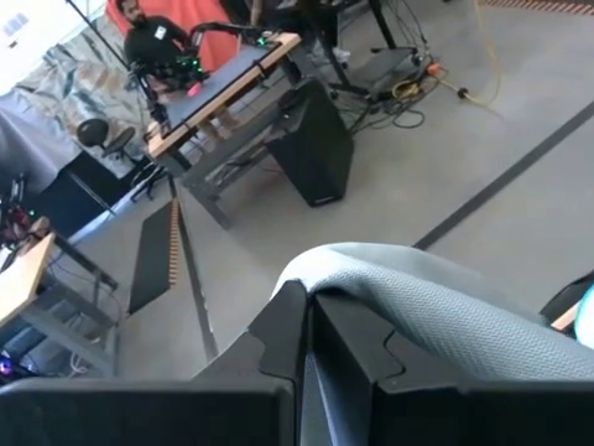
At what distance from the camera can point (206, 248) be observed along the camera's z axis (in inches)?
119.00

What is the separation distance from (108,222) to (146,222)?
3.197 ft

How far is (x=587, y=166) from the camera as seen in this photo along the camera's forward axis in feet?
5.82

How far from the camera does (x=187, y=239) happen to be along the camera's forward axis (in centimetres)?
328.4

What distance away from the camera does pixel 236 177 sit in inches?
121.25

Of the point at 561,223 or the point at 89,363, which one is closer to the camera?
the point at 561,223

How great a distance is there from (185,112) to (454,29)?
222.8 cm

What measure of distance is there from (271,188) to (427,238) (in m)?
1.45

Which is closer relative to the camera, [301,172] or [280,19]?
[301,172]

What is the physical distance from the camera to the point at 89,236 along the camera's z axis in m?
4.69

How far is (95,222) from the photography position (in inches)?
188.61

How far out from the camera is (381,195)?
237.2cm

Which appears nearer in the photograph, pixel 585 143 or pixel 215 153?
pixel 585 143

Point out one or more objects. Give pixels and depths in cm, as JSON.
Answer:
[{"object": "teal towel", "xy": [349, 279], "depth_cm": 9.6}]

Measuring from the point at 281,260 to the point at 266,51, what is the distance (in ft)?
4.50

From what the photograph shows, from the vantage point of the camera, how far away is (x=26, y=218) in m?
3.05

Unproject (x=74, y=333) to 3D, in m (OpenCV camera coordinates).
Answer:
(-1.413, 0.704, 2.441)

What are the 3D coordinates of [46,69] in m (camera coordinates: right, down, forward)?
(-2.677, -1.633, 4.096)
